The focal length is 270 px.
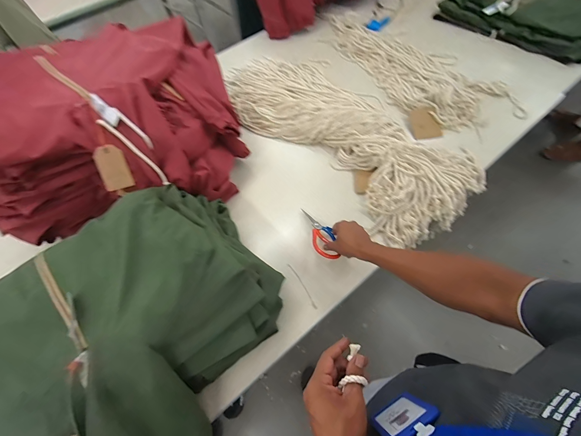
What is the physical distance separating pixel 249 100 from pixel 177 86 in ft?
1.125

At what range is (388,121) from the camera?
838mm

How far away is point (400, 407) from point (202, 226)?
454 mm

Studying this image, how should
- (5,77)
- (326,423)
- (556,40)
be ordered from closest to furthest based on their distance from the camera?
1. (326,423)
2. (5,77)
3. (556,40)

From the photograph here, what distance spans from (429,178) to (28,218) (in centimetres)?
101.3

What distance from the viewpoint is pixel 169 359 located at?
1.558 feet

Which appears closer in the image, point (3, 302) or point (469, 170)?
point (3, 302)

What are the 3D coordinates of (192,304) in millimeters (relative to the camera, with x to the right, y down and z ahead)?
(-175, 155, 488)

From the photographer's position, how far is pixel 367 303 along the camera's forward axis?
4.438ft

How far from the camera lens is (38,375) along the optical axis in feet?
1.469

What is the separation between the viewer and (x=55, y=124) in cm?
58.1

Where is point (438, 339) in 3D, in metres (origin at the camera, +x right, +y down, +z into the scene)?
(0.698, 0.573, 1.288)

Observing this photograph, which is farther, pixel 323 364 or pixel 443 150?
pixel 443 150

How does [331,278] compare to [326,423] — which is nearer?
[326,423]

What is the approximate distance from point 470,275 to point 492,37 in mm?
1272

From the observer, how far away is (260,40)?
1.277 meters

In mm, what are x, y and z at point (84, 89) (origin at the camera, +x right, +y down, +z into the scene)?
(-497, -310, 660)

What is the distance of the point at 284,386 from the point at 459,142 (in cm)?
119.5

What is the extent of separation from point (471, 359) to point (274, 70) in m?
1.533

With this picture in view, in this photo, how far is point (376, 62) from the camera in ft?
3.610

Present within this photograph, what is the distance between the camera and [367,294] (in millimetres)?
1365

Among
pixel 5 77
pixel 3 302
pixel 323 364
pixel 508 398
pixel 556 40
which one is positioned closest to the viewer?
pixel 508 398

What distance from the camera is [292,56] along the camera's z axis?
117.0 cm
